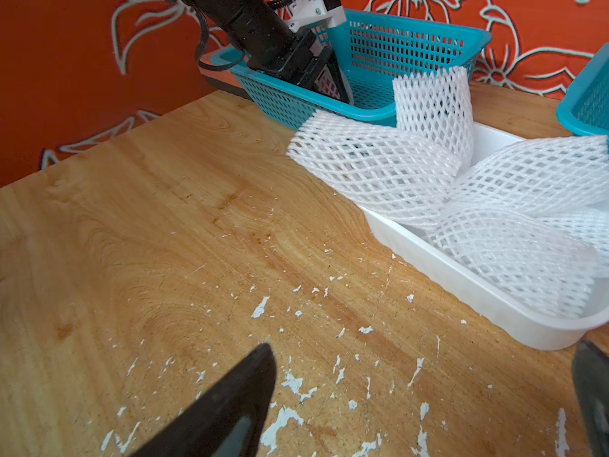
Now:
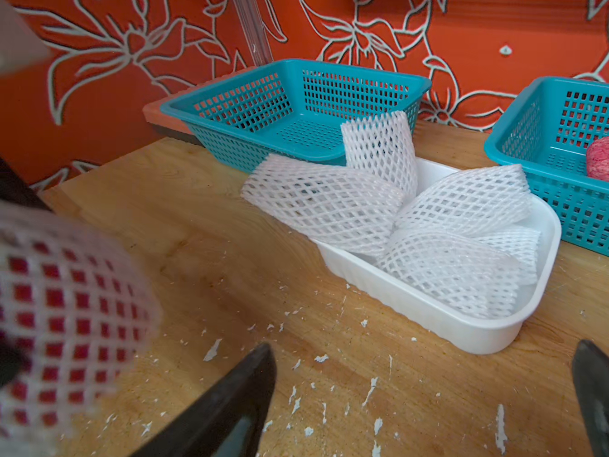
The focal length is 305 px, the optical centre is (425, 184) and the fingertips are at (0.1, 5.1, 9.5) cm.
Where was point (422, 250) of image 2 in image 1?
[480, 228]
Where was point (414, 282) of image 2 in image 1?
[469, 263]
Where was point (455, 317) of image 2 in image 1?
[515, 308]
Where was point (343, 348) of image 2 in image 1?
[388, 322]
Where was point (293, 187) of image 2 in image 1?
[341, 148]
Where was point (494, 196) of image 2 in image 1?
[569, 172]
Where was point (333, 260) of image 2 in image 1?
[379, 229]
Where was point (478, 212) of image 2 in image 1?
[548, 190]
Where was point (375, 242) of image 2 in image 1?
[427, 215]
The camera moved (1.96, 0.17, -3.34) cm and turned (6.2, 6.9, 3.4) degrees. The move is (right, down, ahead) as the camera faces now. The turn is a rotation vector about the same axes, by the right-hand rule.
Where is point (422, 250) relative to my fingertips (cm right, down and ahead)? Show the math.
Match in image 1: (480, 228)
Lens distortion: small
Without the rotation = (480, 228) rotated by (-6.2, -6.9, -3.4) degrees = (447, 259)
Parallax in x = 447 - 422 = 25 px
Pixels from centre = 447 - 425 = 22 px
Depth = (focal length · move right - pixels from centre · move ahead) / parallax = (305 · 1.96 - 22 · (-3.34)) / 25 = (597.8 - (-73.48)) / 25 = 671.28 / 25 = 26.9 cm
Right of the camera ≈ -0.3 cm
Down from the camera ≈ 5.4 cm
Offset = (right, down, depth) - fingertips = (-0.3, 5.4, 26.9) - (0.1, 5.1, 9.5) = (-0.4, 0.3, 17.4) cm
Would the fingertips close on that exact spot? no
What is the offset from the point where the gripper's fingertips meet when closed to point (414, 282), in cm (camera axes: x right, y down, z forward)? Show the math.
Match in image 1: (469, 263)
Lens distortion: small
Without the rotation = (469, 263) rotated by (-6.2, -6.9, -3.4) degrees = (439, 297)
Parallax in x = 439 - 414 = 25 px
Pixels from centre = 439 - 425 = 14 px
Depth = (focal length · move right - pixels from centre · move ahead) / parallax = (305 · 1.96 - 14 · (-3.34)) / 25 = (597.8 - (-46.76)) / 25 = 644.56 / 25 = 25.8 cm
Right of the camera ≈ -1.0 cm
Down from the camera ≈ 7.7 cm
Offset = (right, down, depth) - fingertips = (-1.0, 7.7, 25.8) - (0.1, 5.1, 9.5) = (-1.1, 2.6, 16.3) cm
Would the fingertips close on that exact spot? no
